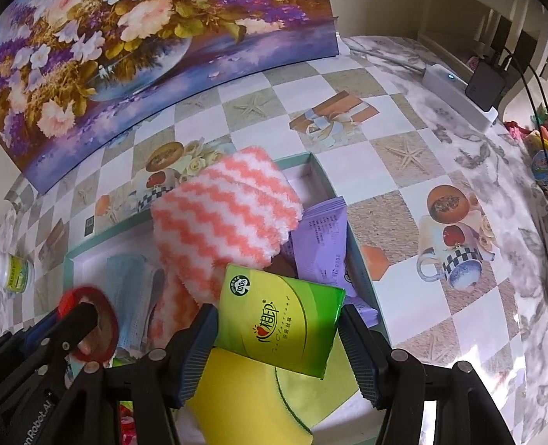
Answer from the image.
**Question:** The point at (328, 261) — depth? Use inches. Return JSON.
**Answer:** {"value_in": 5.7}

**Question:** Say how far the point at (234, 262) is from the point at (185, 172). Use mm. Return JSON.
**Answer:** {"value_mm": 141}

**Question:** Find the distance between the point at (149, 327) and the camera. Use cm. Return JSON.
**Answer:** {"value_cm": 16.6}

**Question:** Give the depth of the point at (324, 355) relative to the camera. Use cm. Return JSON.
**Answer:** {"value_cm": 9.8}

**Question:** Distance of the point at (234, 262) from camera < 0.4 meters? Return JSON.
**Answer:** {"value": true}

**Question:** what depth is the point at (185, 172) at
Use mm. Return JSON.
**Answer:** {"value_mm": 240}

